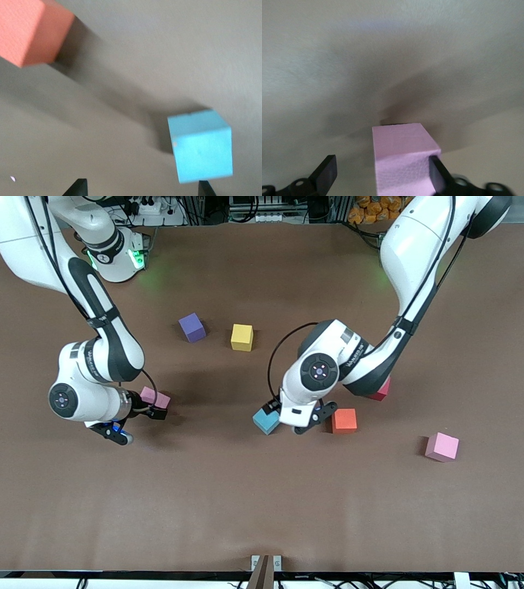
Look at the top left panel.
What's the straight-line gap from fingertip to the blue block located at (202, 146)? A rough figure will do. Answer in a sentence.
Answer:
The gap between the jaw tips and the blue block located at (202, 146) is about 0.07 m.
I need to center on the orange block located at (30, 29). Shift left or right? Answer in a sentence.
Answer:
In this image, the orange block located at (30, 29) sits on the gripper's left.
